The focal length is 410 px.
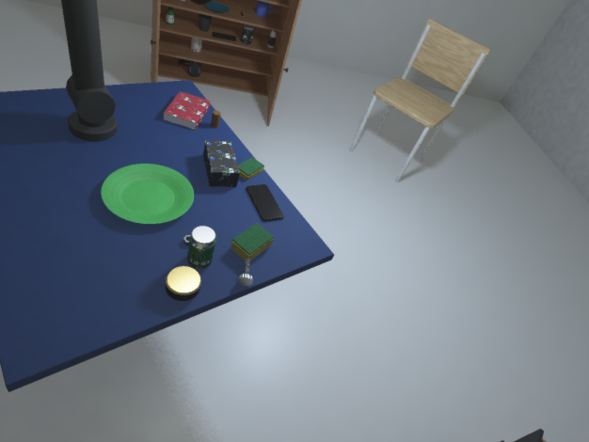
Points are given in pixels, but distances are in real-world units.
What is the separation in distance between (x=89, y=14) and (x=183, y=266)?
2.292ft

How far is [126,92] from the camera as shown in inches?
59.66

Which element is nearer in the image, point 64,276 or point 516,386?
point 64,276

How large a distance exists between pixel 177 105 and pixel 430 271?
1.53m

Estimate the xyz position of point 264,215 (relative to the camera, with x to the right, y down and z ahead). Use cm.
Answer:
(-9.1, -1.6, 124.7)

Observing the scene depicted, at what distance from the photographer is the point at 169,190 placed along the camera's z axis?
1219 millimetres

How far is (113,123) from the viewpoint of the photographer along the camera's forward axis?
131.5 cm

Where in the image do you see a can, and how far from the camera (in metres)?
[183,283], 0.973 metres

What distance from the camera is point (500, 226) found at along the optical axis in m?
2.67

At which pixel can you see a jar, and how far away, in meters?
[201, 246], 0.997 meters

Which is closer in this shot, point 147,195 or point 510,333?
point 147,195

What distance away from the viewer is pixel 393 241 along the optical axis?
2.28m

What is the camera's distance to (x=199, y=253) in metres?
1.01

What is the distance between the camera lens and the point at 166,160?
131.4 centimetres

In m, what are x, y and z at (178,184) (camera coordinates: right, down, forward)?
(-0.354, -0.110, 1.234)

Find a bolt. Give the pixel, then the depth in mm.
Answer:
(245,276), 1032 mm

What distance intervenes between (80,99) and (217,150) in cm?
41.8

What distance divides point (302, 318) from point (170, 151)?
0.90 meters

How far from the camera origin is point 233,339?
161.6 centimetres

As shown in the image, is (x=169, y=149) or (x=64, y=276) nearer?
(x=64, y=276)

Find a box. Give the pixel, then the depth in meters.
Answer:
(220,164), 1.279 meters
